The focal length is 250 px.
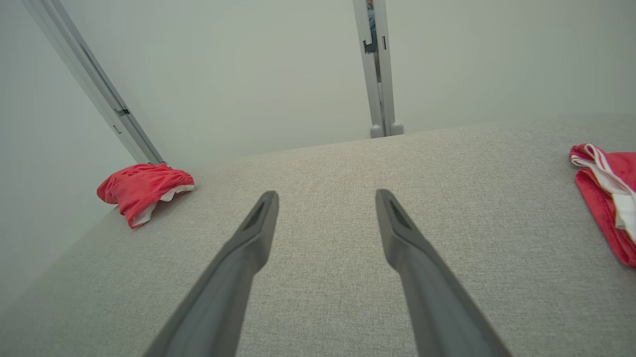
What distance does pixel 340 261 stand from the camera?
10.56 inches

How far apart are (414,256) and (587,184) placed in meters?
0.326

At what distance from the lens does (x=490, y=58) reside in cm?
65.7

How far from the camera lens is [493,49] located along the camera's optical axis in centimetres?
64.4

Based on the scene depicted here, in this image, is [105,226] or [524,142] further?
[105,226]

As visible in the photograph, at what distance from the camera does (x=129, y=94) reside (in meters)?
0.962

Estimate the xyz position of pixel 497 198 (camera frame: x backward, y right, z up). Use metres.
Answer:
(-0.282, 0.209, -0.025)

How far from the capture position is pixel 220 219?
38.4 cm

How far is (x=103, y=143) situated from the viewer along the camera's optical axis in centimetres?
87.2

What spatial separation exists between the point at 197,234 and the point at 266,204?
329 mm

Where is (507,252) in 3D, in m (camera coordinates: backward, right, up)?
(-0.228, 0.180, -0.072)

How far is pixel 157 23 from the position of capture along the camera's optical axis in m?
0.782

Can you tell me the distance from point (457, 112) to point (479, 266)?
0.673 meters

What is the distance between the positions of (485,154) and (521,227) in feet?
0.468

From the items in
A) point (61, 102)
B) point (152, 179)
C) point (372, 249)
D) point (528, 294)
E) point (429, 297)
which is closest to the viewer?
point (429, 297)

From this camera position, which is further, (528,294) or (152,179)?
(152,179)

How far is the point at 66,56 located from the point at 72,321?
0.937 metres

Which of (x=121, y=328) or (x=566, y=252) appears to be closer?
(x=566, y=252)

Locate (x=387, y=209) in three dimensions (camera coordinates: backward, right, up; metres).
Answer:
(-0.095, 0.027, -0.013)

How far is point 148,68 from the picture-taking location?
0.880m

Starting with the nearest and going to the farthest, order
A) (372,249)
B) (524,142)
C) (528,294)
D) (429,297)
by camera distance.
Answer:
(429,297) < (528,294) < (372,249) < (524,142)

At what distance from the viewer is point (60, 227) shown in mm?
725

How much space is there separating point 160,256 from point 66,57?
0.926 metres
